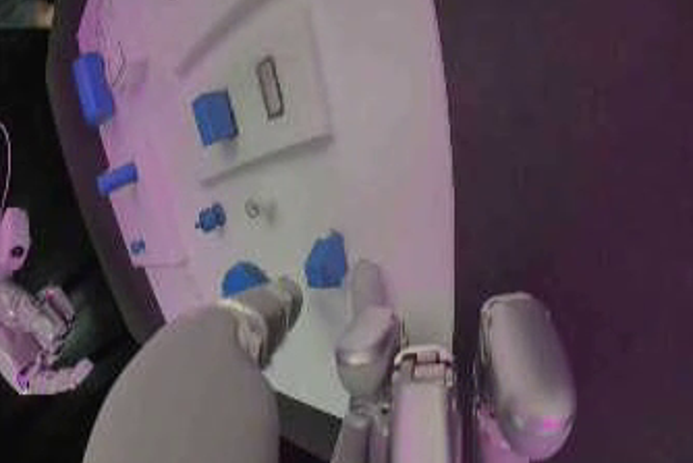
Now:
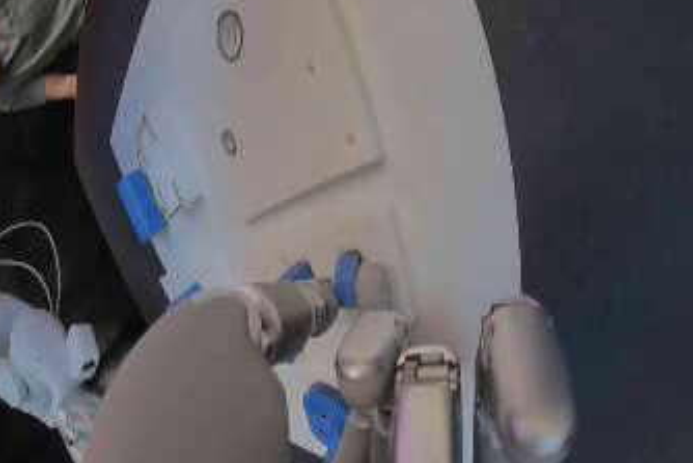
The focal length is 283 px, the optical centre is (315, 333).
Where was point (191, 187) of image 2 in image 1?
[137, 50]
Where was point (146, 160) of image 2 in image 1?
[102, 34]
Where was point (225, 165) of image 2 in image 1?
[166, 13]
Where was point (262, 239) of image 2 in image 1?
[191, 86]
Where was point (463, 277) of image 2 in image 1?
[380, 69]
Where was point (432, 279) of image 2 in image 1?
[348, 79]
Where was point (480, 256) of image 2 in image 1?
[397, 40]
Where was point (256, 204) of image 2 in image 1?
[187, 43]
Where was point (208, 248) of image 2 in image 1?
[146, 118]
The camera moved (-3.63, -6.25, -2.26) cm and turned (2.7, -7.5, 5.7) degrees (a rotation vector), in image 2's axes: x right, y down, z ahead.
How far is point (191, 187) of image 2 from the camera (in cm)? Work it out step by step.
Match in image 1: (137, 50)
Lens distortion: too large to triangulate
Estimated depth ≈ 19.4 cm
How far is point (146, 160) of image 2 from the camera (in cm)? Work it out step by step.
Match in image 1: (102, 34)
Lens distortion: too large to triangulate
Estimated depth ≈ 20.8 cm
